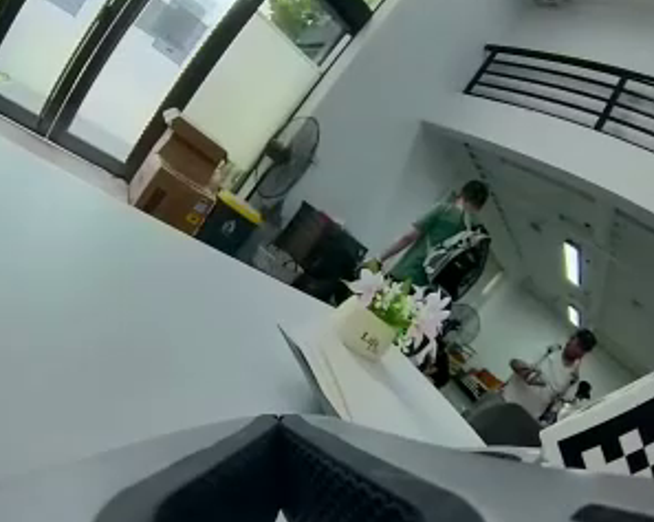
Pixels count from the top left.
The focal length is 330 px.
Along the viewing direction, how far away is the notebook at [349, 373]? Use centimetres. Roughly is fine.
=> approximately 50 centimetres
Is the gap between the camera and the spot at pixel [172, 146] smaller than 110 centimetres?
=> no
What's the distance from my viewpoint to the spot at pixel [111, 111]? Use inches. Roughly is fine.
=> approximately 89 inches
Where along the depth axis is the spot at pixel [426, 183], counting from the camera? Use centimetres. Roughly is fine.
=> approximately 406 centimetres
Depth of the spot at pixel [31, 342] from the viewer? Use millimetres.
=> approximately 160 millimetres
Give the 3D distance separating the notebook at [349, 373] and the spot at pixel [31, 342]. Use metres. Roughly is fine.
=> approximately 0.42 metres
